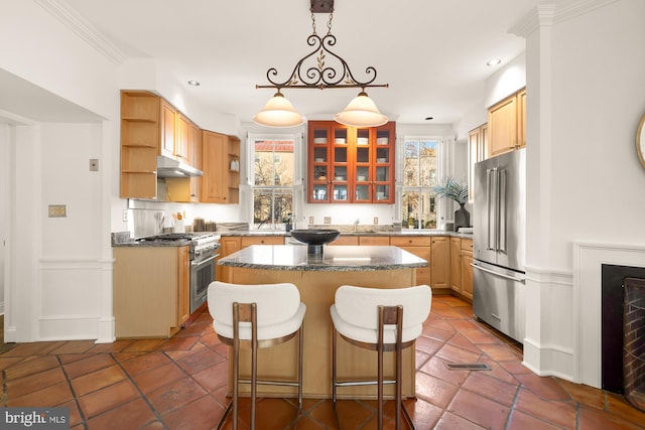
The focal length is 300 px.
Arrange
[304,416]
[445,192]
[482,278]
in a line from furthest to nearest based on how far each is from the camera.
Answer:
[445,192], [482,278], [304,416]

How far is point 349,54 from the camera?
304 cm

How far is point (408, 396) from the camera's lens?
2055 millimetres

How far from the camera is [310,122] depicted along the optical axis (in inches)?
188

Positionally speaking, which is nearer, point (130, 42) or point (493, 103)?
point (130, 42)

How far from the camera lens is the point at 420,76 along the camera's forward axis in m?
3.49

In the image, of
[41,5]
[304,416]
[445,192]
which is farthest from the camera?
[445,192]

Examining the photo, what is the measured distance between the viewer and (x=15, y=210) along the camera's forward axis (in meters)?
2.88

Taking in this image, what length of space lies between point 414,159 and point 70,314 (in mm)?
5140

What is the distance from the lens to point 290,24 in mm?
2545

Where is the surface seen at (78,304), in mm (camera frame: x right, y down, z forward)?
(-2399, 880, 2969)

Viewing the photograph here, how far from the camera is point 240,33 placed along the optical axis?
8.79 feet

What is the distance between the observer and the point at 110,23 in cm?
254

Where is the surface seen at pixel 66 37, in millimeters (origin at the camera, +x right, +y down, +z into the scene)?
(-2064, -1427, 2434)

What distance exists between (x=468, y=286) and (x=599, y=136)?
7.78ft

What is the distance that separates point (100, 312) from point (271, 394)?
207 cm

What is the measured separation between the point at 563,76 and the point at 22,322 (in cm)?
519

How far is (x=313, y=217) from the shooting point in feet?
16.9

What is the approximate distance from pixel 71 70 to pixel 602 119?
4.13 m

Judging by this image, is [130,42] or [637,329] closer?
[637,329]

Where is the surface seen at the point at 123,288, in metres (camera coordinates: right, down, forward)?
(-1.96, 0.73, 2.98)

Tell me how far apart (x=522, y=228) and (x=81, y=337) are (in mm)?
4296

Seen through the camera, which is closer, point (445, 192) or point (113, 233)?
point (113, 233)
